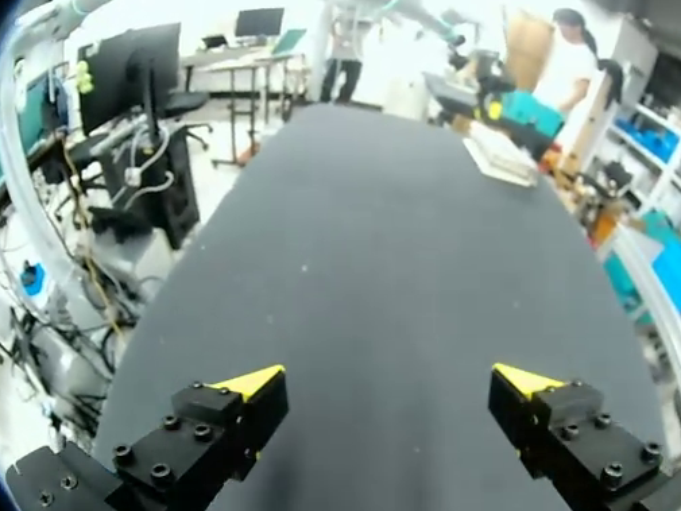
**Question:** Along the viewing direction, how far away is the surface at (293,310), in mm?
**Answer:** The surface at (293,310) sits about 273 mm away.

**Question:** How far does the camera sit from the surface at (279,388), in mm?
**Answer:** Estimated at 108 mm.

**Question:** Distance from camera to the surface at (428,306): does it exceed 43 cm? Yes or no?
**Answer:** No.

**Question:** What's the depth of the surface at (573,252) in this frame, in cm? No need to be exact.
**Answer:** It's roughly 40 cm from the lens.

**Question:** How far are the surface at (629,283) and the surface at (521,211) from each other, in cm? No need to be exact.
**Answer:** Best guess: 171 cm.

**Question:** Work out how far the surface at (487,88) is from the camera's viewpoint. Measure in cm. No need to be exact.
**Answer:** It's 60 cm away.

